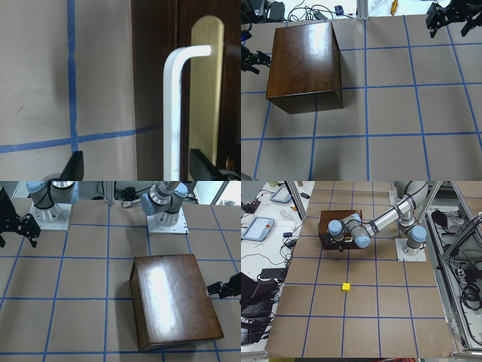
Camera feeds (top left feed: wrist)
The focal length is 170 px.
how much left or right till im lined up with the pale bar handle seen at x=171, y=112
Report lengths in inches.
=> 0.9 in right.
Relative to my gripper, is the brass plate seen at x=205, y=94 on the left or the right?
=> Right.
